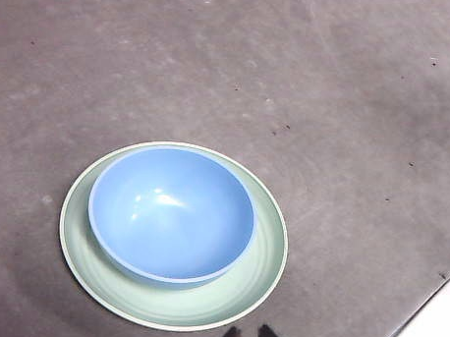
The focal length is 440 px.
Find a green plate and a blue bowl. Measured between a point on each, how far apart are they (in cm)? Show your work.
Green plate: at (213, 305), depth ≈ 38.5 cm
Blue bowl: at (171, 212), depth ≈ 42.4 cm
Gap in the image plane ≈ 9.2 cm
Depth gap = 42.4 - 38.5 = 3.9 cm
Total distance = √(gap in the image plane² + depth gap²) = √(9.2² + 3.9²) = 10.0 cm
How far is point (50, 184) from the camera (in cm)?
41.7
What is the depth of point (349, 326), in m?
0.41
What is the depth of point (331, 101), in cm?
59.9
